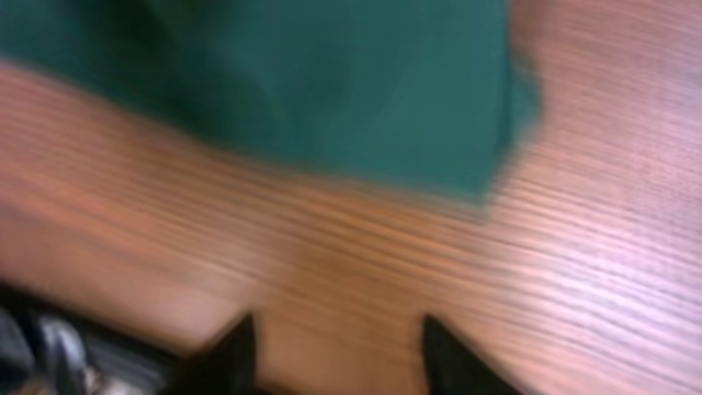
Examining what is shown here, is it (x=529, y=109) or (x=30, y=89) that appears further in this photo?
(x=30, y=89)

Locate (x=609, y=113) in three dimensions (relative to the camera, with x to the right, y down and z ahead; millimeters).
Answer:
(95, -30, 128)

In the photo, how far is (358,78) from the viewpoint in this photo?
0.477 feet

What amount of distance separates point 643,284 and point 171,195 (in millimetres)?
244

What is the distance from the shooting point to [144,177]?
20.6 centimetres

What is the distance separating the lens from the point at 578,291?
168mm

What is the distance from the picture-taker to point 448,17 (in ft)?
0.41

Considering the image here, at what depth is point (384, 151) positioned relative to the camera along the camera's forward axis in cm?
15.9

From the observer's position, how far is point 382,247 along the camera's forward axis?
0.18m

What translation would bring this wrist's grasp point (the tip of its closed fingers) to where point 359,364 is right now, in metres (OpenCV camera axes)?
(0.008, 0.080, 0.146)

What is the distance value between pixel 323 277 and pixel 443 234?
76 mm

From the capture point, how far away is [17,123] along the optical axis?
212 millimetres

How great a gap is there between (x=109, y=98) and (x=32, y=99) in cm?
5.5

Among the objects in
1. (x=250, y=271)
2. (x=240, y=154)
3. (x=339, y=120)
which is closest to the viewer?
(x=339, y=120)

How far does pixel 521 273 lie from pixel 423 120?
90mm

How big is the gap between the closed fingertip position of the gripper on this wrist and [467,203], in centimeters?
9.1

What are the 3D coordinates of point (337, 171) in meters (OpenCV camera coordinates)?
(-0.005, -0.012, 0.170)

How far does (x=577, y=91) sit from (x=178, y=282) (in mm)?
255

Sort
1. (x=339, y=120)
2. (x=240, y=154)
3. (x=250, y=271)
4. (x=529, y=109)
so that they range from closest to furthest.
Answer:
(x=529, y=109), (x=339, y=120), (x=240, y=154), (x=250, y=271)

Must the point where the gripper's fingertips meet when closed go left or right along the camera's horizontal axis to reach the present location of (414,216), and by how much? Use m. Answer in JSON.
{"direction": "right", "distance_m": 0.032}

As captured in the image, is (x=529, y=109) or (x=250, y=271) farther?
(x=250, y=271)

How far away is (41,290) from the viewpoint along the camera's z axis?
30.8cm

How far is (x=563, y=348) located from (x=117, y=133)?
267 mm

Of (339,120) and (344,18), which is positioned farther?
(339,120)

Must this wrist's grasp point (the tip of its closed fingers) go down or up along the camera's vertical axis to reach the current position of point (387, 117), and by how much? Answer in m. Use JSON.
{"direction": "up", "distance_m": 0.068}

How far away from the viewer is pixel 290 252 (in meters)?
0.20

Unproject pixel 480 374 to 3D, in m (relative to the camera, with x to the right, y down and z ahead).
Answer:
(0.023, 0.031, 0.061)
